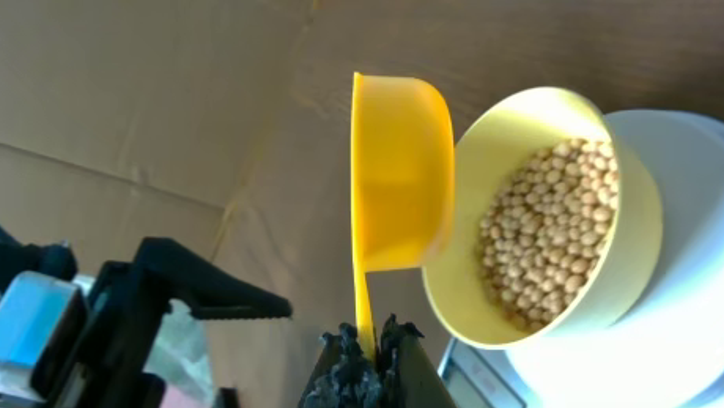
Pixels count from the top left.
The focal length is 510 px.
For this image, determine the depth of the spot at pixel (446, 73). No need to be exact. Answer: 0.46 m
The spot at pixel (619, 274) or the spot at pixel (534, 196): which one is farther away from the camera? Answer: the spot at pixel (534, 196)
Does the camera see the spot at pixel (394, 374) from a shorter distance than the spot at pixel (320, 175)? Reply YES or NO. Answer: YES
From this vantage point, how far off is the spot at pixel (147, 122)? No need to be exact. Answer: 0.88 m
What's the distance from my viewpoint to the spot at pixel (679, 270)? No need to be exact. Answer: 0.20 m
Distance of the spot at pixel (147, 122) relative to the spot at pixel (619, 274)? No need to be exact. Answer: 0.85 m
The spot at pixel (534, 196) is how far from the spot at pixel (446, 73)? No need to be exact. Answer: 0.24 m
